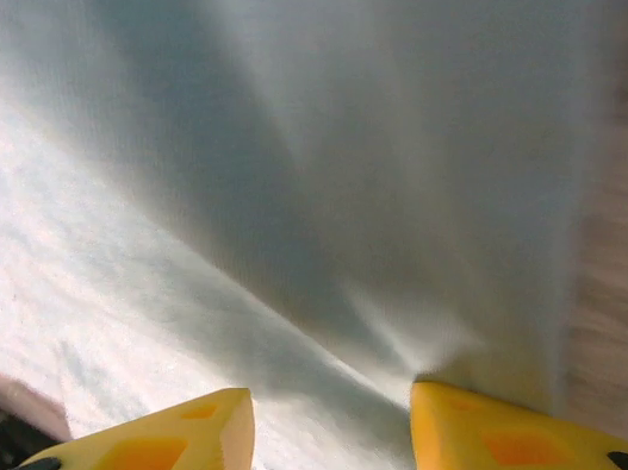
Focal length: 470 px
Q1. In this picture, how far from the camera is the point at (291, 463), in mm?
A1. 143

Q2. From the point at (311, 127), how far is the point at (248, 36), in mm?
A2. 16

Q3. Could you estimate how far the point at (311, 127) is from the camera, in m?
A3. 0.070

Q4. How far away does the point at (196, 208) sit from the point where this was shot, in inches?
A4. 3.8

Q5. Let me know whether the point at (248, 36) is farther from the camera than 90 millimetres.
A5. no

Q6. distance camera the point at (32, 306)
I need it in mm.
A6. 178

